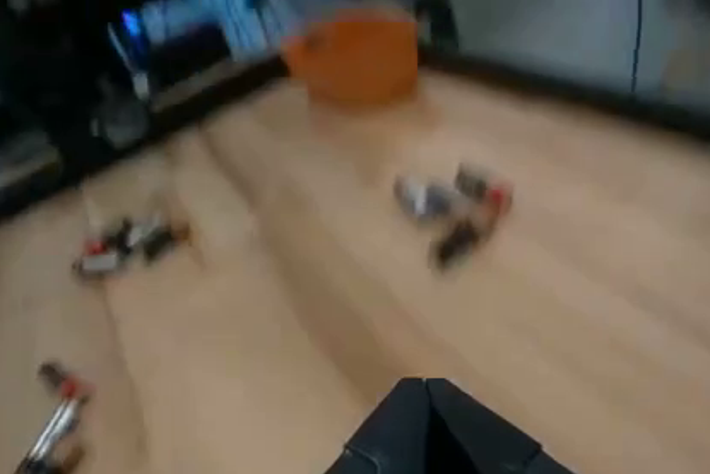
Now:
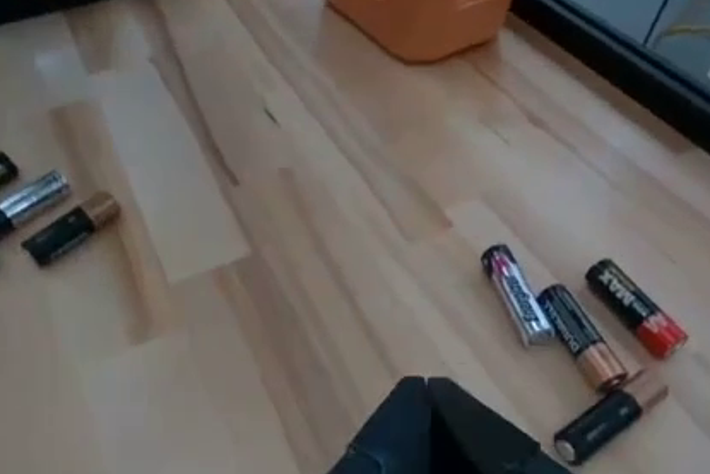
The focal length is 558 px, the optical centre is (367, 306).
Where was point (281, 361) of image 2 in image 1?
[280, 268]
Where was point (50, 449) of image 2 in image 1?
[160, 332]
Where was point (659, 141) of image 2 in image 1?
[519, 107]
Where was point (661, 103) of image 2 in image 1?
[519, 86]
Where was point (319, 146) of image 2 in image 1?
[303, 169]
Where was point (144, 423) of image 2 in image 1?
[208, 310]
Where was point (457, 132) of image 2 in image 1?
[388, 139]
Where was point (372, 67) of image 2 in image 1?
[337, 122]
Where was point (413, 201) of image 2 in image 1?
[359, 179]
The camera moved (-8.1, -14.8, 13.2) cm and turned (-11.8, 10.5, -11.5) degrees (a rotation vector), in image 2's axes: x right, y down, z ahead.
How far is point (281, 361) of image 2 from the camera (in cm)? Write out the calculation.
Same point in image 1: (280, 268)
Lens distortion: small
With the camera's turn undone = (280, 268) rotated by (11.8, -10.5, 11.5) degrees = (188, 116)
Parallax in y = 116 - 361 = -245 px
Pixels from centre = 116 - 306 = -190 px
Depth = (focal length × move down - pixels from centre × move ahead) / parallax = (558 × (-14.8) - (-190) × 13.2) / (-245) = (-8258.4 - (-2508)) / (-245) = -5750.4 / (-245) = 23.5 cm
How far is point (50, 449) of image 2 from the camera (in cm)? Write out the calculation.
Same point in image 1: (160, 332)
Lens distortion: small
With the camera's turn undone = (160, 332) rotated by (11.8, -10.5, 11.5) degrees = (39, 156)
Parallax in y = 156 - 449 = -293 px
Pixels from centre = 156 - 306 = -150 px
Depth = (focal length × move down - pixels from centre × move ahead) / parallax = (558 × (-14.8) - (-150) × 13.2) / (-293) = (-8258.4 - (-1980)) / (-293) = -6278.4 / (-293) = 21.4 cm
